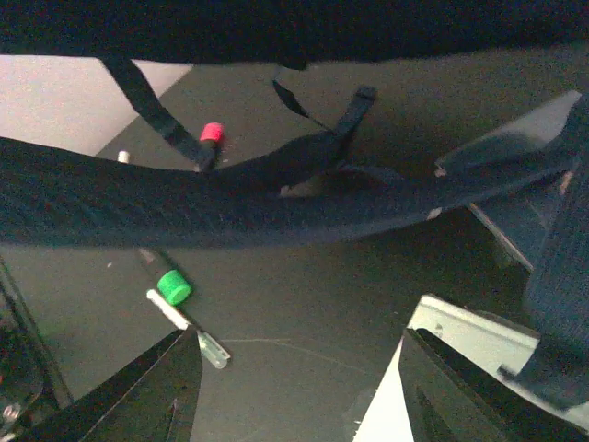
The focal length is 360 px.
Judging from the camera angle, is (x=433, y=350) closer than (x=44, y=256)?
Yes

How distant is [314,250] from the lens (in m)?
0.35

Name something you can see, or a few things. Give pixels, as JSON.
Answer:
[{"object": "navy bag strap", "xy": [230, 203]}]

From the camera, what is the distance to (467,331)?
0.25 metres

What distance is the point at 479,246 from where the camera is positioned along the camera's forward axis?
0.978ft

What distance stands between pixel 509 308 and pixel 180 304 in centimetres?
30.1

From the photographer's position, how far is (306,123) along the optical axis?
1.553 feet

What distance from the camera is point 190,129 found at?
0.57 meters

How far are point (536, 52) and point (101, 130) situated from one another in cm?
65.5

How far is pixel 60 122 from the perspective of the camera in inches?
23.11

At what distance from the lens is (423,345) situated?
0.08 m

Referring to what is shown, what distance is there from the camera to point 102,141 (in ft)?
2.12

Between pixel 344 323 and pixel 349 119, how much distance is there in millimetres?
253

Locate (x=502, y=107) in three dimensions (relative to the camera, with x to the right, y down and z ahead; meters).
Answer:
(0.222, -0.121, 0.374)

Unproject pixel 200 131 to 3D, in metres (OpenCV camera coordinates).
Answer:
(-0.139, -0.140, 0.553)

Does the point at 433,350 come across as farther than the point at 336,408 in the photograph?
No

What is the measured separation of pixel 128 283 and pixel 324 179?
0.849ft

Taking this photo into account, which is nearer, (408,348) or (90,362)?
(408,348)
